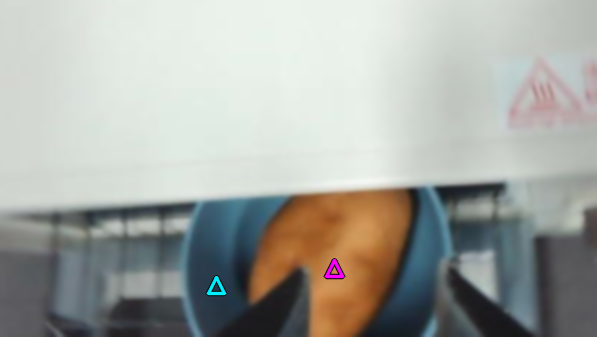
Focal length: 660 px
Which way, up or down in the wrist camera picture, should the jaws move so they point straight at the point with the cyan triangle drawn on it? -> Down.
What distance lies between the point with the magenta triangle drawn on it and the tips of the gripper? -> 5.5 in.
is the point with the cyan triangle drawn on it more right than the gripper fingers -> Nope.
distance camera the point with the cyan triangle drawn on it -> 11.8 in.
